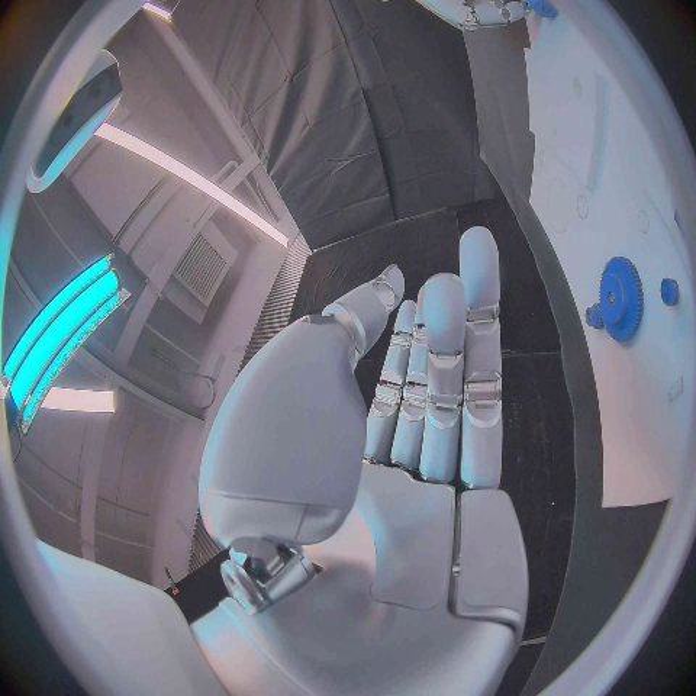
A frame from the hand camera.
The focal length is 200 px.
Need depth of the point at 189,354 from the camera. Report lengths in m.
That's 1.33 metres.
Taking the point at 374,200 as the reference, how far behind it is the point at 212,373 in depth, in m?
It's 0.25 metres deeper.
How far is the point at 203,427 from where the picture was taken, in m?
Somewhere near 1.24 metres.
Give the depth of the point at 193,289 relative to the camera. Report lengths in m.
1.38 metres from the camera.
